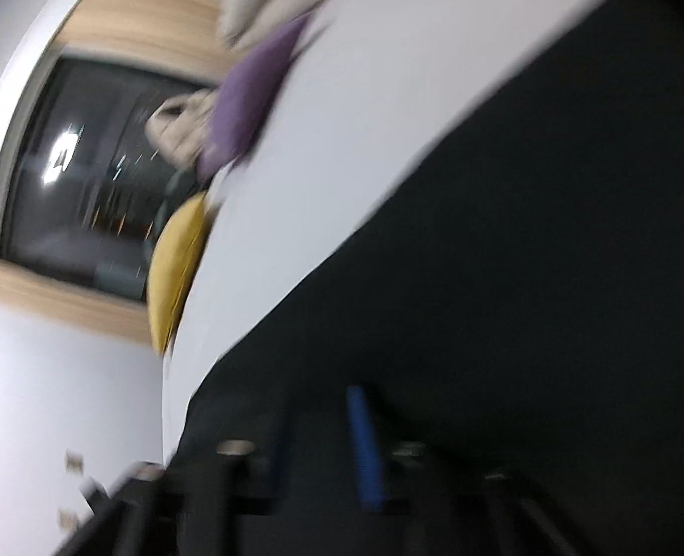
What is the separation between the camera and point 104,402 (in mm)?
1373

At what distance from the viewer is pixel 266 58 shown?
23.38 inches

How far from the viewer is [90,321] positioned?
183.8cm

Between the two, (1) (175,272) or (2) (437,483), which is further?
(1) (175,272)

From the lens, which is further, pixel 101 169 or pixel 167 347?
pixel 101 169

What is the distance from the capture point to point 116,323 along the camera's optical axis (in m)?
1.962

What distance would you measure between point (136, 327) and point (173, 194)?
1.210 m

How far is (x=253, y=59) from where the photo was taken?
592mm

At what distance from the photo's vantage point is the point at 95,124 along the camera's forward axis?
70.64 inches

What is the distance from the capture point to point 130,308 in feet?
6.659

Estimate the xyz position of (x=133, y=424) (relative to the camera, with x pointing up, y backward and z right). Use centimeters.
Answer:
(-85.5, -137.9, -125.0)

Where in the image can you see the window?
(89, 180)

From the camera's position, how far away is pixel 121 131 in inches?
76.59

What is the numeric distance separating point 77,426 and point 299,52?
6.568 ft

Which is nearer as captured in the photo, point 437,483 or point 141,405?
point 437,483

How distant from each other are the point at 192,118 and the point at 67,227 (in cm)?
192.8

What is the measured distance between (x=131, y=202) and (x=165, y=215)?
1.284 ft

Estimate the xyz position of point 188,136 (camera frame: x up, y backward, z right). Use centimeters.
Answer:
(95.7, -169.8, -98.0)
